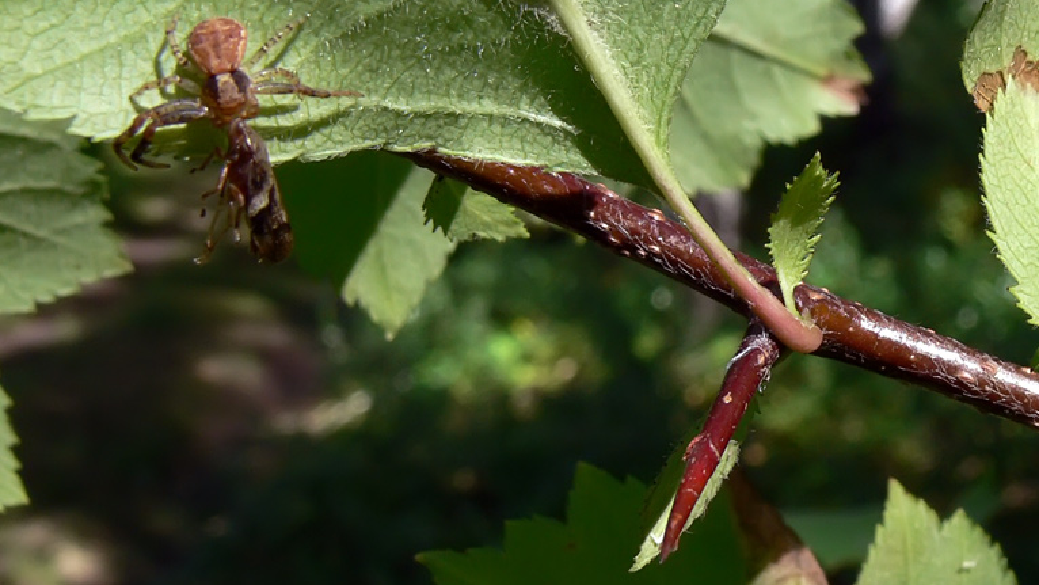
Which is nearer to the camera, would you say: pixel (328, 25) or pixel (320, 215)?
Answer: Pixel (328, 25).
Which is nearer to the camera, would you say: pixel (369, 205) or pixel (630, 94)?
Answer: Pixel (630, 94).
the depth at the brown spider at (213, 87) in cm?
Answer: 8.4cm.
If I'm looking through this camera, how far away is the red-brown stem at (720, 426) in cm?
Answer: 8.0cm.
